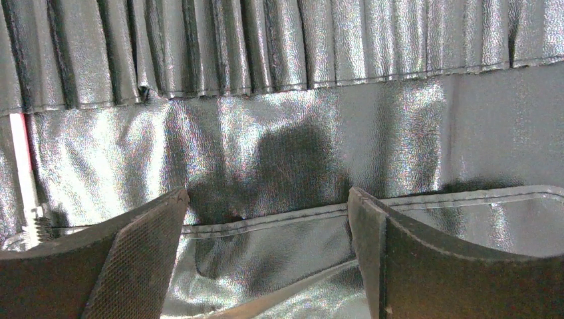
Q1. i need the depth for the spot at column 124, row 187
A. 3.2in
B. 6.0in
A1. B

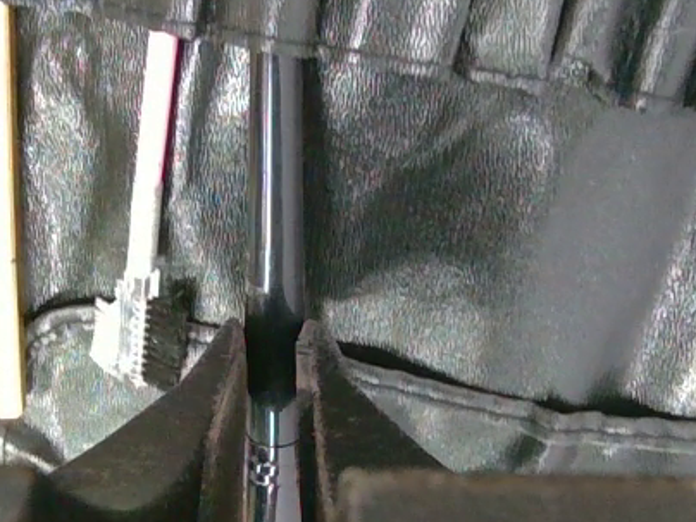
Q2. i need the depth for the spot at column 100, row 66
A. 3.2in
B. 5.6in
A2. B

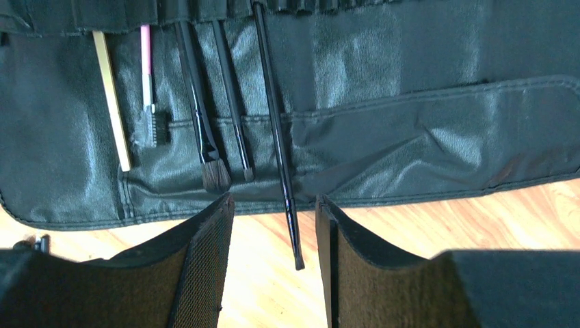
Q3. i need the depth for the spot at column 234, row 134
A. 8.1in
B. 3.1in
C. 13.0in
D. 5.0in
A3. A

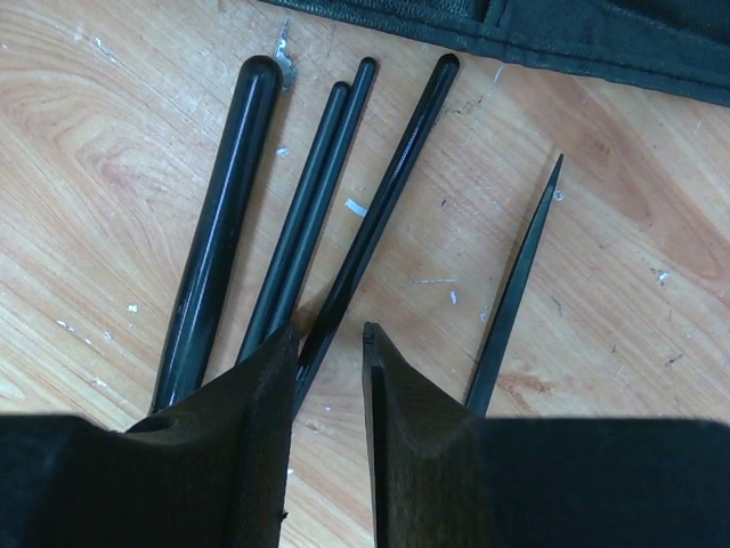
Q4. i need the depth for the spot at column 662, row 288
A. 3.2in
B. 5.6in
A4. B

